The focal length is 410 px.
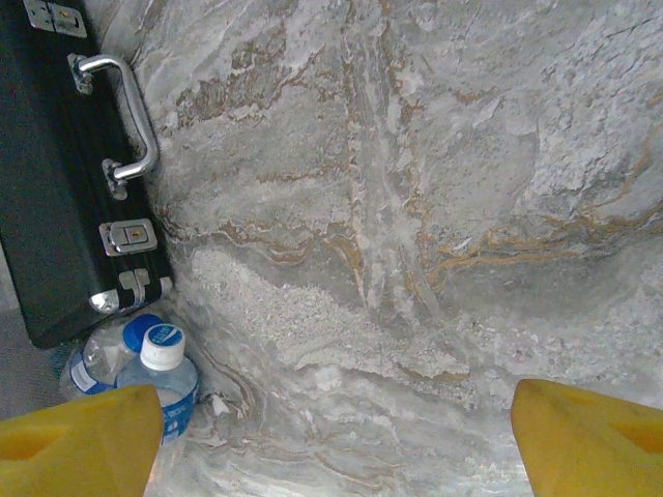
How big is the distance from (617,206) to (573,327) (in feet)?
0.167

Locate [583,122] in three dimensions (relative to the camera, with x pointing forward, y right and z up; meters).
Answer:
(0.150, 0.094, 0.047)

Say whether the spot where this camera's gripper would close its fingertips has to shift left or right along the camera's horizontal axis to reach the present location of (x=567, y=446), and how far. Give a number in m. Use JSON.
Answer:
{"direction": "right", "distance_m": 0.042}

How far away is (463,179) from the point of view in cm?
18.2

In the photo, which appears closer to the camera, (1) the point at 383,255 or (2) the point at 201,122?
(1) the point at 383,255

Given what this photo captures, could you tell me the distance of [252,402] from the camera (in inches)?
12.13

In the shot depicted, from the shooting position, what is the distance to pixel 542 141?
160 millimetres

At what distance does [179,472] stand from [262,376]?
0.652 feet

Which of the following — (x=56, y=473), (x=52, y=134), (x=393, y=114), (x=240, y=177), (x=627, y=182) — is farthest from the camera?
(x=52, y=134)

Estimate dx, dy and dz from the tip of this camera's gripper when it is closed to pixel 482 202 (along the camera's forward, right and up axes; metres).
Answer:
(0.085, 0.065, 0.056)

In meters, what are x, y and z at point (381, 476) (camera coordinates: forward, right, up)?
(0.241, 0.029, -0.137)

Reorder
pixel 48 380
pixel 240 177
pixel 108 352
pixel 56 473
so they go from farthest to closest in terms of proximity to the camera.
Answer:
pixel 48 380 → pixel 108 352 → pixel 240 177 → pixel 56 473

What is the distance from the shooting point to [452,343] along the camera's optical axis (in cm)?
19.9

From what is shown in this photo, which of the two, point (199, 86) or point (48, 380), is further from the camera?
point (48, 380)

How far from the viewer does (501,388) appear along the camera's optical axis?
0.613 feet

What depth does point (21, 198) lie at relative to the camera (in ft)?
1.187

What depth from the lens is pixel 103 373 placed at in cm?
33.9

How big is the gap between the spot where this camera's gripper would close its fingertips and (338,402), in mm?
170

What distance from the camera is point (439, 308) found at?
200 millimetres

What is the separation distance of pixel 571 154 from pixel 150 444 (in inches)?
6.62

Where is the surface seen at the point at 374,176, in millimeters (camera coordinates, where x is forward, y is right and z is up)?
(210, 22, 38)

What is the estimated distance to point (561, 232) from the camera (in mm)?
161

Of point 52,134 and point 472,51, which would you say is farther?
point 52,134

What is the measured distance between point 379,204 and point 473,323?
75 millimetres

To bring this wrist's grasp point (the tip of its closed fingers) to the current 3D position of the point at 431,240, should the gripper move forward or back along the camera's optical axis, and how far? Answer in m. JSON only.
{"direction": "forward", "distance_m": 0.103}

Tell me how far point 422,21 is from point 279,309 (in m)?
0.186

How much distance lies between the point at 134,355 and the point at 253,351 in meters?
0.111
